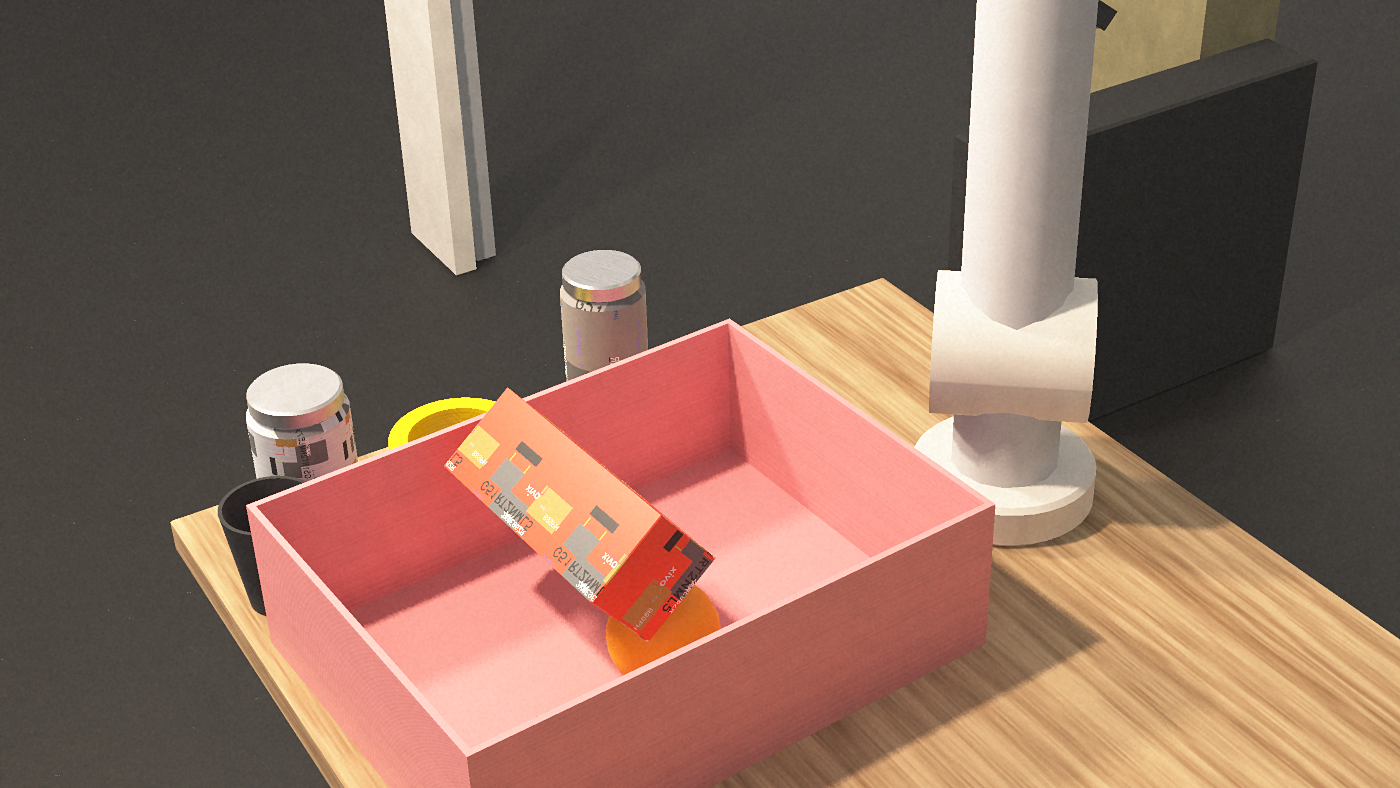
Q1. How distant is the box at (579, 515) from the spot at pixel (294, 581) (cm)? No need to be exact.
A1. 19

Q2. I'd like the distance from the camera to the spot at pixel (1141, 225). Use cm. No need to be exact.
A2. 261

Q3. What distance separates the box at (579, 515) from the camera (cm)? No need to be exact.
A3. 127

Q4. nearer the camera? the spot at pixel (693, 439) or the spot at pixel (916, 630)
A4. spot at pixel (916, 630)

Q5. From the camera's viewpoint, is the spot at pixel (412, 359) closer in than the spot at pixel (294, 581)? (yes/no)
A5. No.

Q6. Quick sanity check: the spot at pixel (893, 550) more than 200 centimeters out from the camera? (yes/no)
A6. No.

Q7. the camera and the spot at pixel (893, 465) more than 200 centimeters apart? (yes/no)
A7. No.

